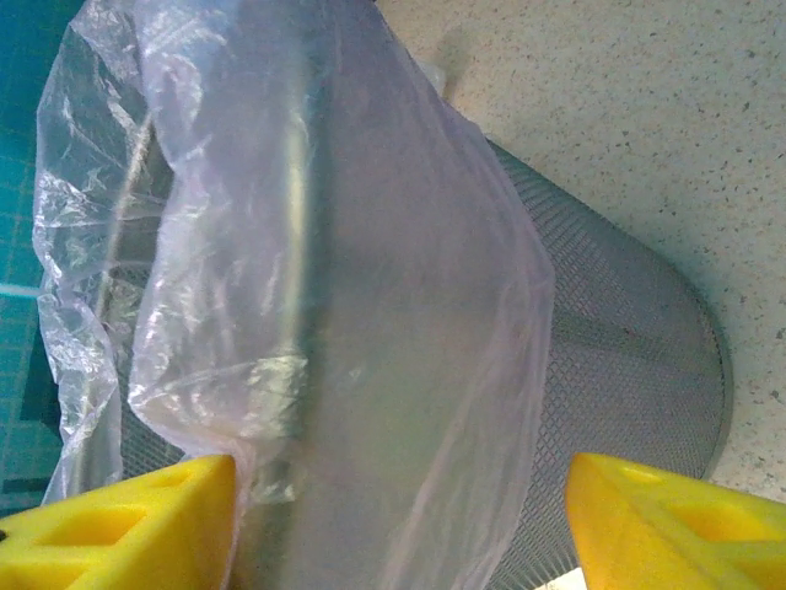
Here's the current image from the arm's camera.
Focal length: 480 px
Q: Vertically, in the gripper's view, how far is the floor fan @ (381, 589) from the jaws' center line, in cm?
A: not in frame
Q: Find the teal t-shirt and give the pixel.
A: not in frame
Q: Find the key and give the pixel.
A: no key in this image
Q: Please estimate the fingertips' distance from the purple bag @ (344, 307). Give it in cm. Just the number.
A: 3.6
